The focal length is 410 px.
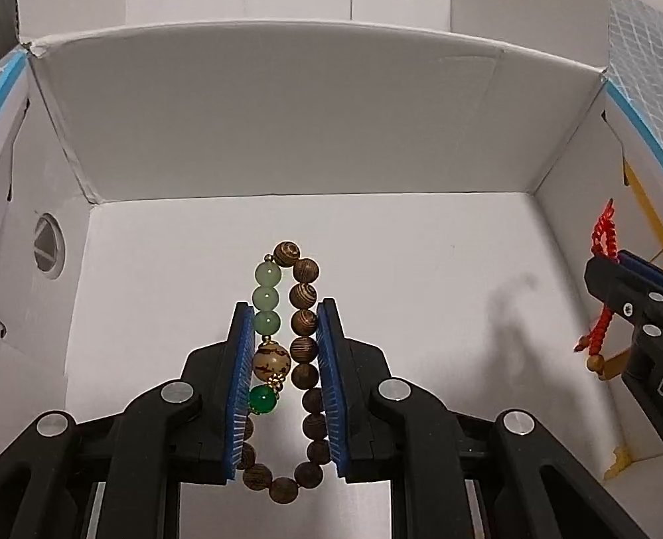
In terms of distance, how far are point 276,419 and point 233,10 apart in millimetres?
349

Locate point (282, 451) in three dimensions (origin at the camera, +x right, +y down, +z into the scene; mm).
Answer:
(-21, 86, 178)

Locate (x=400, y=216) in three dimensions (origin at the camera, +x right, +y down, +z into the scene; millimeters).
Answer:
(45, -33, 259)

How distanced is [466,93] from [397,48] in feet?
0.174

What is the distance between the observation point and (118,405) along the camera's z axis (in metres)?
0.175

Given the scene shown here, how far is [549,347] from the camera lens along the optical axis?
0.228 m

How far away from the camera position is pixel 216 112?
18.6 centimetres

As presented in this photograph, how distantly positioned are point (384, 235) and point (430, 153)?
0.058 m

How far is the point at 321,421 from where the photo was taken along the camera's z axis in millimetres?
108

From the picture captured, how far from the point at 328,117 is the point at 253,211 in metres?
0.076

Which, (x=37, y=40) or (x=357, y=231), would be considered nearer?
(x=37, y=40)

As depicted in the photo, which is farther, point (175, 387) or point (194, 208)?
point (194, 208)

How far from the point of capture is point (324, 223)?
0.248 meters

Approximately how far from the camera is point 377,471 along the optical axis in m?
0.069

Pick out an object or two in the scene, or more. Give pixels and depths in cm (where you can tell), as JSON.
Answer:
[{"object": "wooden bead bracelet", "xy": [302, 366]}, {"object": "white box", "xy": [259, 128], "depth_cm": 20.0}]

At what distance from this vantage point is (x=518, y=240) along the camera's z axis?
267 mm

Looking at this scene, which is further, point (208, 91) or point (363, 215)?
point (363, 215)

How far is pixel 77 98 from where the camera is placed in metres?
0.155
